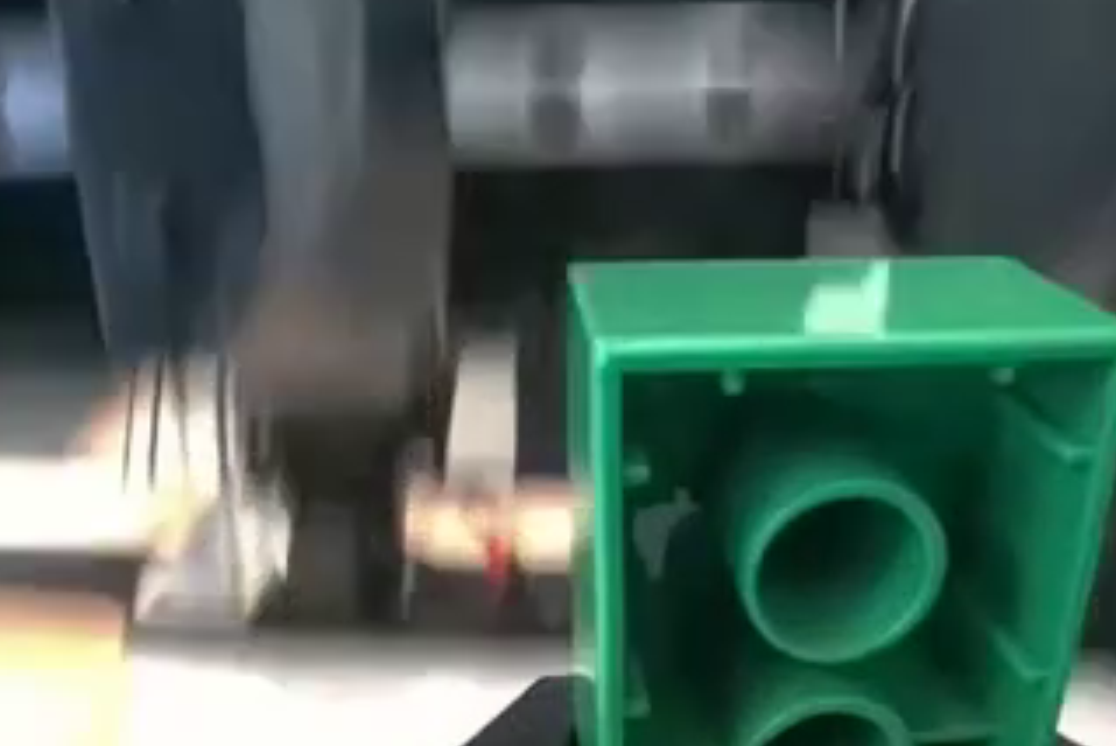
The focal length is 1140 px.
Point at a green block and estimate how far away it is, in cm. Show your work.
Position in the image: (848, 418)
Edges: (586, 693), (1062, 685)
Apparent span = √((1062 - 586)² + (693 - 685)²) = 476 px
True span ≈ 3.1 cm
Distance from the camera = focal length × true span / apparent span = 1140 × 3.1 / 476 = 7.4 cm
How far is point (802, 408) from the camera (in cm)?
7.4
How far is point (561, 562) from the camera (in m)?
0.551
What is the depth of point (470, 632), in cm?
50.3
